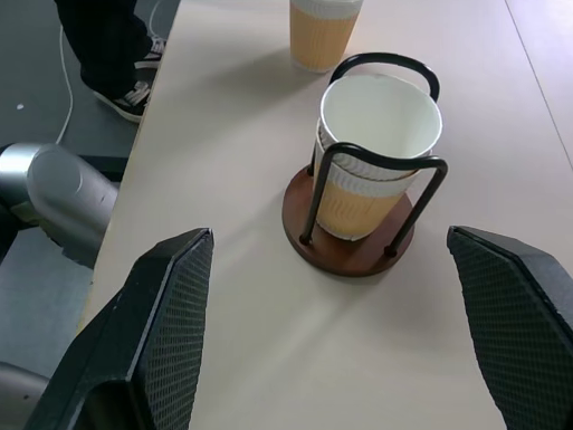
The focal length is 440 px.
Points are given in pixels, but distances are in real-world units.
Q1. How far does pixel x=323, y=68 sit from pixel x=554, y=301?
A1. about 15.4in

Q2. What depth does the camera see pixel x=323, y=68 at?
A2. about 16.8in

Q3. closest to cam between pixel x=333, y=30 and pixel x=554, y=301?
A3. pixel x=554, y=301

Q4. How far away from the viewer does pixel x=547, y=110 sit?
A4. about 17.3in

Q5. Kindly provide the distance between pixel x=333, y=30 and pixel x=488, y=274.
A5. about 13.7in

